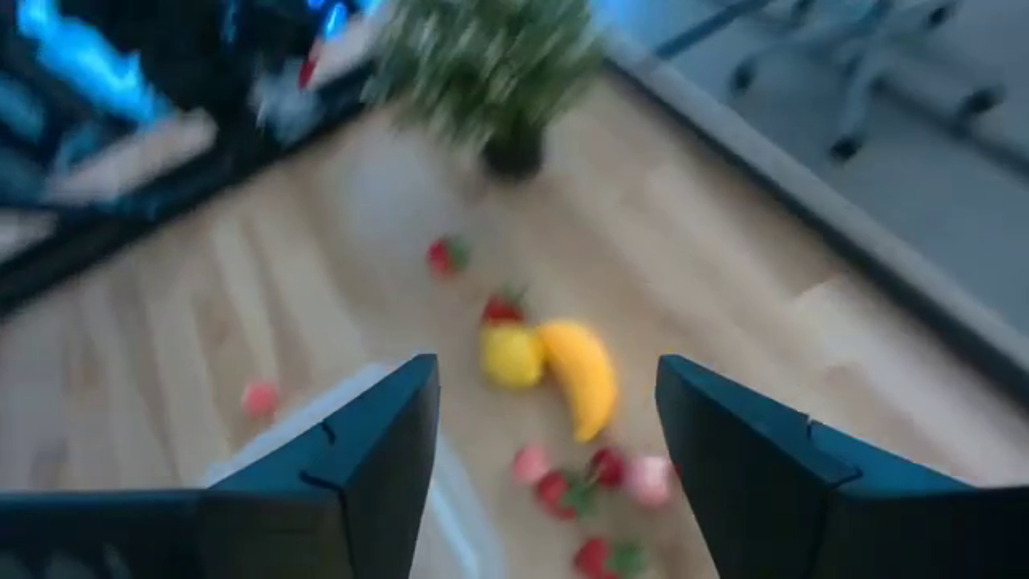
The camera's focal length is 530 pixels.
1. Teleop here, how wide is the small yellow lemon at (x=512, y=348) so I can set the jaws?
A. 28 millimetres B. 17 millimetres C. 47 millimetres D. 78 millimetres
C
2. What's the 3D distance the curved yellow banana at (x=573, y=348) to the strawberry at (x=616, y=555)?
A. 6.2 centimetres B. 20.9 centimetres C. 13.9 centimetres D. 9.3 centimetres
C
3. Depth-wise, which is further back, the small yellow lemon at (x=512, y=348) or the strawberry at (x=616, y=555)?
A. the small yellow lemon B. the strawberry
A
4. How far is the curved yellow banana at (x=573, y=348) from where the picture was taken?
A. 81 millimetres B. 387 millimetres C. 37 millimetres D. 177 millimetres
B
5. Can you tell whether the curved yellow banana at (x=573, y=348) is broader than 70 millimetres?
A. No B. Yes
A
